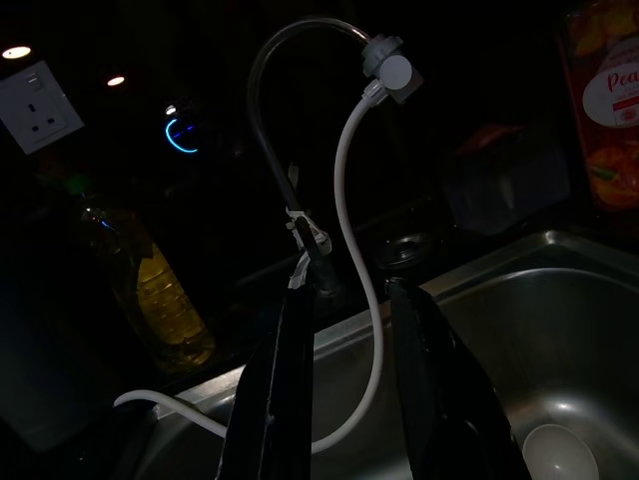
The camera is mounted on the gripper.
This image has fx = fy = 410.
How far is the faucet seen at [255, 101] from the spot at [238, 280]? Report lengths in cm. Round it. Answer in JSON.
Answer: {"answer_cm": 24}
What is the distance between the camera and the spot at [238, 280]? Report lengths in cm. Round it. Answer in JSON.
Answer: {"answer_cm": 55}
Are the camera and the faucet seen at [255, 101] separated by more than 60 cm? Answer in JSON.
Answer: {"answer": false}
